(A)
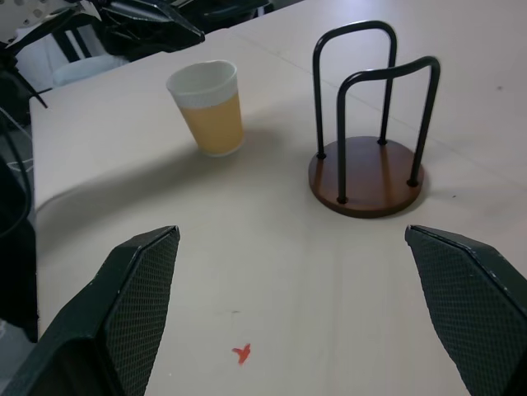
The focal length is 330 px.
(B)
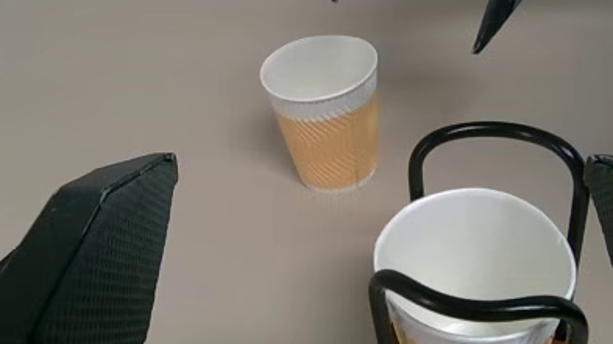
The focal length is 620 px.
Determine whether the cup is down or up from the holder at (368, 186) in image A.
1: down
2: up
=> 2
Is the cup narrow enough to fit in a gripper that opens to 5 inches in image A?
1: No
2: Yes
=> 2
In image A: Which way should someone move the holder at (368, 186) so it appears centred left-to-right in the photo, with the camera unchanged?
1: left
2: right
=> 1
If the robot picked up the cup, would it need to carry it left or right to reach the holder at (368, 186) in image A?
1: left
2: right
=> 2
